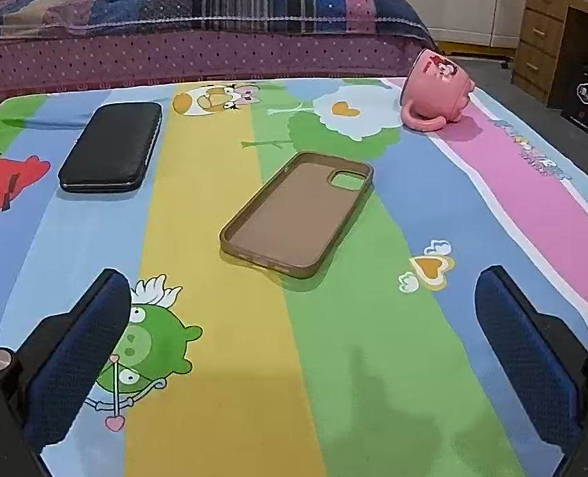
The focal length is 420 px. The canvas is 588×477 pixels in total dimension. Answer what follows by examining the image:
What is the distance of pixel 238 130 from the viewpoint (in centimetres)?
43.4

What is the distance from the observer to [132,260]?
0.934 feet

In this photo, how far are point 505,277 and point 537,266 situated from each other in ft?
0.73

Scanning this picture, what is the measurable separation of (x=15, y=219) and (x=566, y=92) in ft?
7.73

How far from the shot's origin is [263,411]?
20.8 cm

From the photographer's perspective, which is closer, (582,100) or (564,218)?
(564,218)

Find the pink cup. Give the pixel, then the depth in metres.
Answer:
[435, 89], 0.435 metres

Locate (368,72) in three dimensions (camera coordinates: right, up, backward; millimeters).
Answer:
(219, 480, -1156)

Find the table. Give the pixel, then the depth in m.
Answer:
[225, 404], 0.210 m

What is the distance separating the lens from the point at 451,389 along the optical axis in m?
0.21

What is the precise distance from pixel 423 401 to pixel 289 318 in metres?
0.09

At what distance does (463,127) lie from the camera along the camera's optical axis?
461 millimetres

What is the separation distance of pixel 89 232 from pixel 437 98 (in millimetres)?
382

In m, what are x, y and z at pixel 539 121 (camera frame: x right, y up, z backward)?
(1.182, 0.511, -1.722)

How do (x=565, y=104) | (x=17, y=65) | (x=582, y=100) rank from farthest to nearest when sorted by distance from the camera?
1. (x=565, y=104)
2. (x=582, y=100)
3. (x=17, y=65)

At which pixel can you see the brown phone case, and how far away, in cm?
(299, 221), 32.1 cm

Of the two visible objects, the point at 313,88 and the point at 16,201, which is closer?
the point at 16,201

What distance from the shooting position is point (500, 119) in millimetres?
480

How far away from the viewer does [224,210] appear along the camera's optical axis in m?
0.33

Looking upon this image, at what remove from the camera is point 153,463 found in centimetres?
18.0
